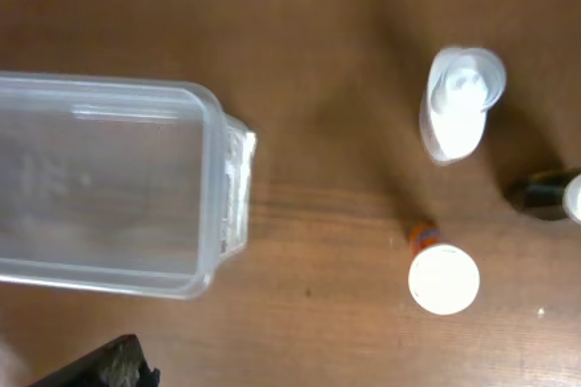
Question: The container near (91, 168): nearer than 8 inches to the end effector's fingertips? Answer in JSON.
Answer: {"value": false}

